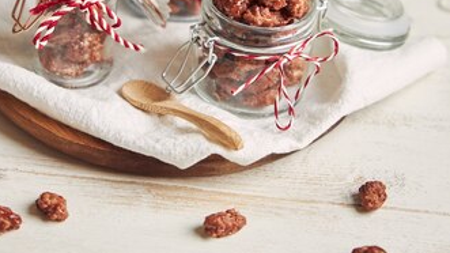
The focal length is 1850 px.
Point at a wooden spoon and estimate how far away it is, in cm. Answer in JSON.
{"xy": [173, 108], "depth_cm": 123.6}
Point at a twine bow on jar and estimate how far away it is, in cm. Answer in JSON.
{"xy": [67, 4], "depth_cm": 124.4}
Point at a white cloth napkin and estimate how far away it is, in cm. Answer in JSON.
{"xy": [102, 112], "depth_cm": 123.5}
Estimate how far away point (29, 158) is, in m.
1.23
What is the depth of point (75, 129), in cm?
123.6
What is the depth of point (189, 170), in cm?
121.7
